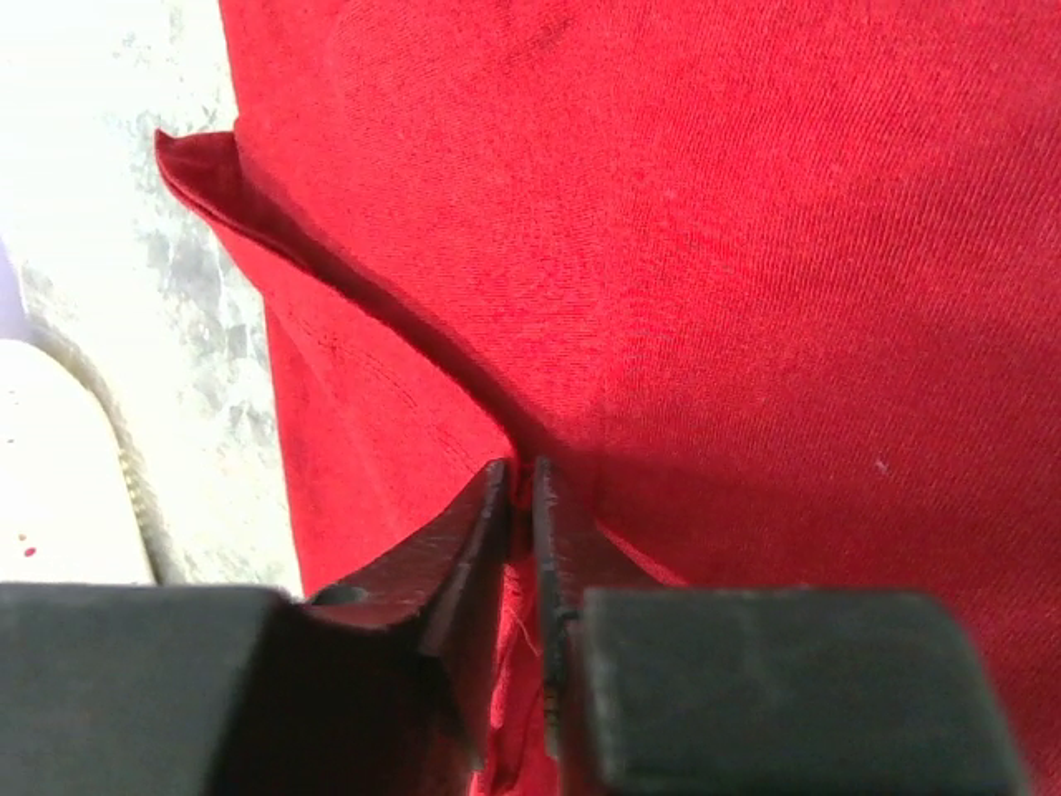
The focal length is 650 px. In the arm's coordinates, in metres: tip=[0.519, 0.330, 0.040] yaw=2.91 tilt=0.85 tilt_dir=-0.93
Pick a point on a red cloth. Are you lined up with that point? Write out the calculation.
Red cloth: pixel (720, 256)
Where the gripper would land if lowered straight down: (530, 470)
Error right in the image ~ 0.042 m
Error up in the image ~ 0.054 m
Image right, in the arm's axes = (cos(yaw), sin(yaw)) = (cos(2.91), sin(2.91)) = (-0.973, 0.230)
Image up, in the arm's axes = (-sin(yaw), cos(yaw)) = (-0.230, -0.973)
Move = error right * image right + error up * image up = 0.042 * (-0.973, 0.230) + 0.054 * (-0.230, -0.973) = (-0.053, -0.043) m
Goal = tip + move = (0.519, 0.330) + (-0.053, -0.043) = (0.466, 0.287) m
Length of the move = sqrt((-0.053)**2 + (-0.043)**2) = 0.068 m
Lined up (within 0.02 m)? 0.068 >= 0.02, so no
